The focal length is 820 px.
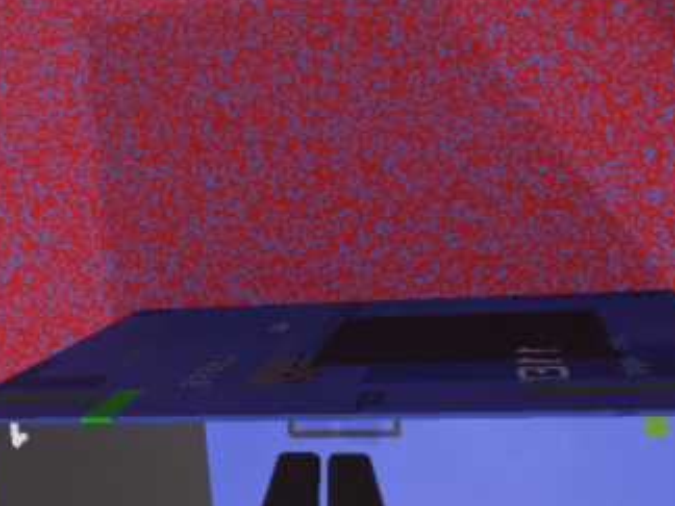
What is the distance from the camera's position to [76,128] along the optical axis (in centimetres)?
24.5

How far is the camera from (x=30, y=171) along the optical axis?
250 mm

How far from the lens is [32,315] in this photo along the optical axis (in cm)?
25.7

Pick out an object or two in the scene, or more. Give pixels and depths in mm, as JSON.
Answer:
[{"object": "box", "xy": [480, 448], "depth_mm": 138}]

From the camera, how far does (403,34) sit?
8.82 inches

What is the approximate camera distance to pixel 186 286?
0.246 metres
